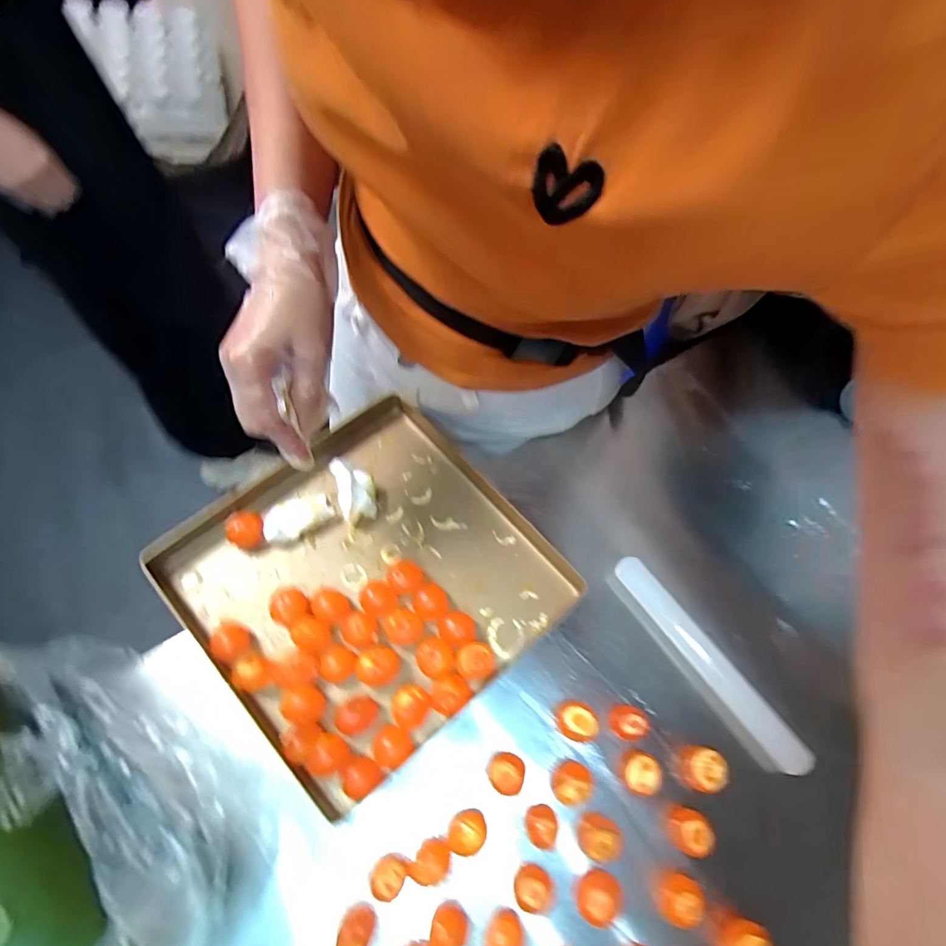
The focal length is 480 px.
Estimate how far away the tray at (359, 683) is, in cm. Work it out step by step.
Edge pixels: (233, 690), (499, 493)
Physical size ≈ 29.8 cm
Apparent size = √((499 − 233)² + (690 − 493)²) = 331 px
Depth = focal length × physical size ÷ apparent size = 480 × 29.8 ÷ 331 = 43.2 cm
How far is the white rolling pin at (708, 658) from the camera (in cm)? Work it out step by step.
Edge pixels: (615, 565), (801, 775)
Physical size ≈ 24.7 cm
Apparent size = √((801 − 615)² + (775 − 565)²) = 281 px
Depth = focal length × physical size ÷ apparent size = 480 × 24.7 ÷ 281 = 42.2 cm
